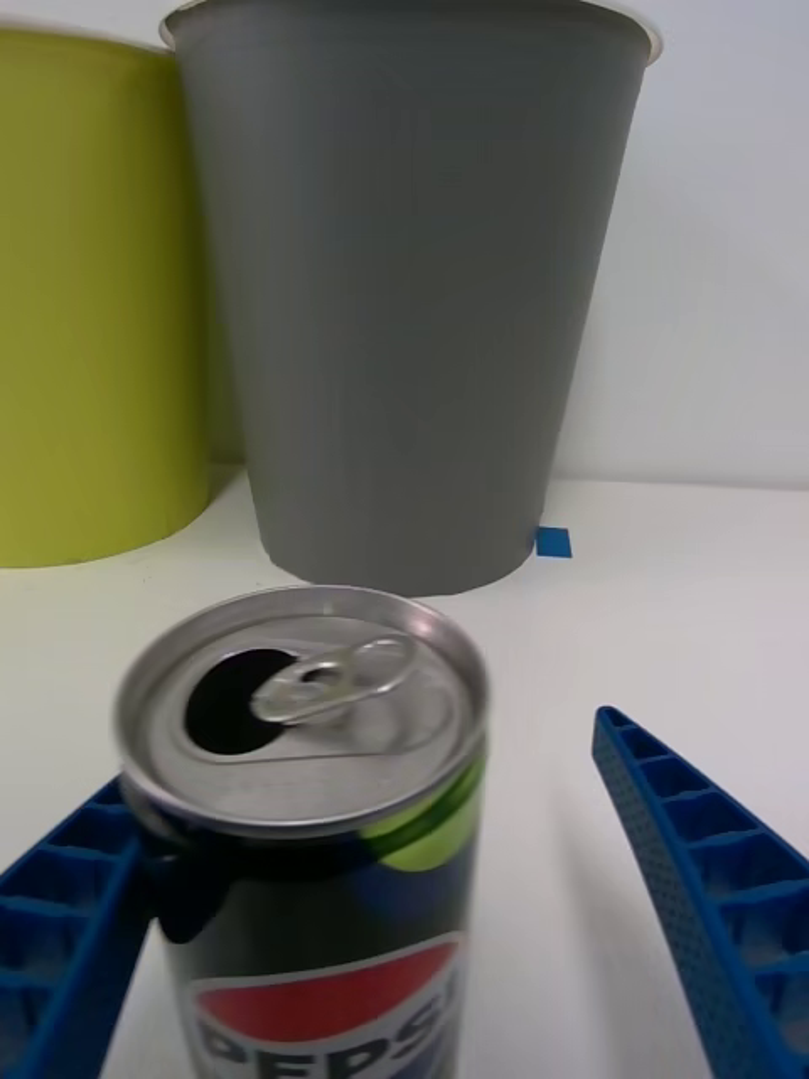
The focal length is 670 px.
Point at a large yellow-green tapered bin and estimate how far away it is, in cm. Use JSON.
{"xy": [95, 302], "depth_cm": 29.6}
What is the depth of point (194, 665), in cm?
10.0
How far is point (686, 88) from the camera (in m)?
0.36
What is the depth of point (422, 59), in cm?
20.5
